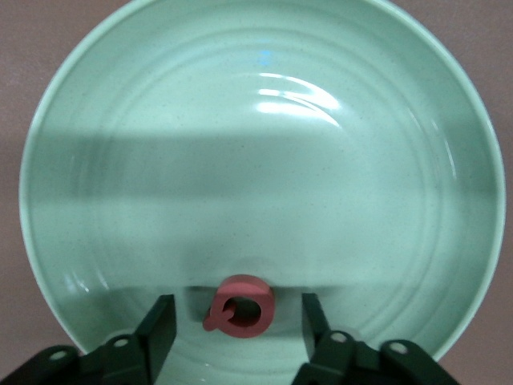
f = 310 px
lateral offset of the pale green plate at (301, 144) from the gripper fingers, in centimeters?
right 3.0
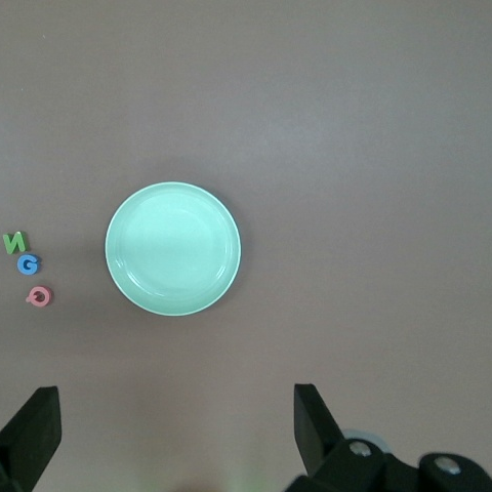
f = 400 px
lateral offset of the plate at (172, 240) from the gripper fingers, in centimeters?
left 3.1
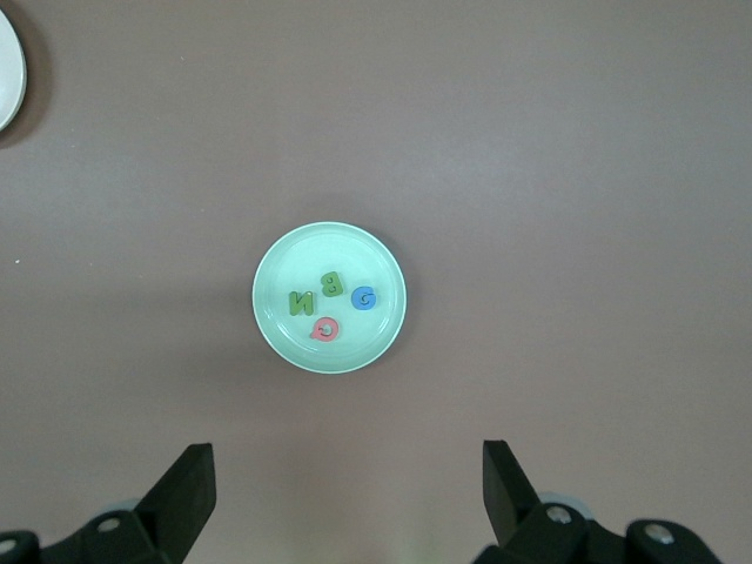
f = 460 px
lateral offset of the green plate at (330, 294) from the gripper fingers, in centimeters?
left 4.8
